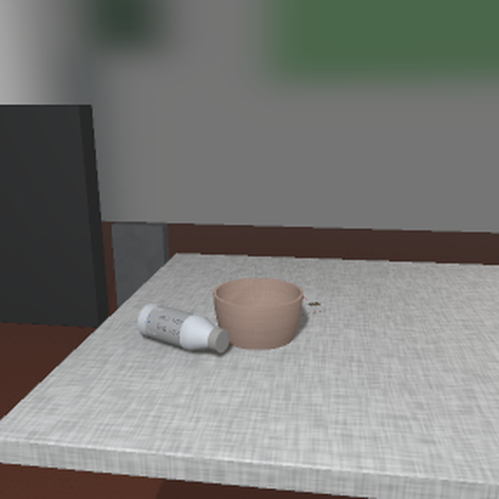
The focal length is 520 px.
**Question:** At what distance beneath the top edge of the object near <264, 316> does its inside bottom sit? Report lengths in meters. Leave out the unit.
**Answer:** 0.06

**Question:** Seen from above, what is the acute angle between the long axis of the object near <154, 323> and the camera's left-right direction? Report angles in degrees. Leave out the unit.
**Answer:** 34

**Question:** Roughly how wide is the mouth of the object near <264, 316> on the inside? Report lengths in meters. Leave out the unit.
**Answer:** 0.12

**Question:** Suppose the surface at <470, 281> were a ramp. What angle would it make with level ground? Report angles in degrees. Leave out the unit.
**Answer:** 0

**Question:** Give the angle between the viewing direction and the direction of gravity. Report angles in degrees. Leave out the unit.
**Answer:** 75

